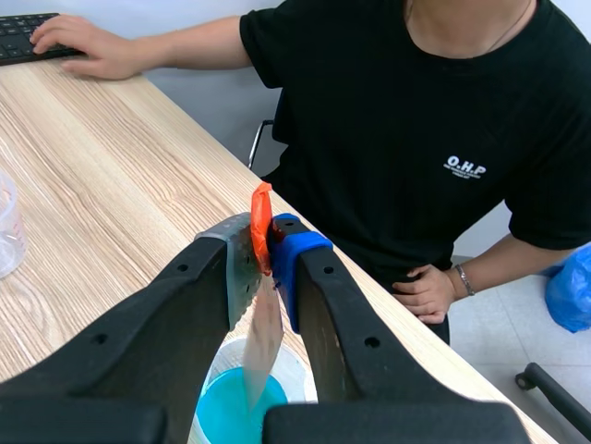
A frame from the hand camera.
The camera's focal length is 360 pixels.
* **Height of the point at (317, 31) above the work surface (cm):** 17.5
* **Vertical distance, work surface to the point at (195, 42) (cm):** 7.3
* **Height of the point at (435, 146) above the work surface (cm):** 12.4
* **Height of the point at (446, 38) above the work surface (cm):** 24.2
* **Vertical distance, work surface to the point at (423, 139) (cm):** 12.5
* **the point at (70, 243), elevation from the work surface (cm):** 0.0
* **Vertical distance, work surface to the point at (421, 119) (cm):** 14.7
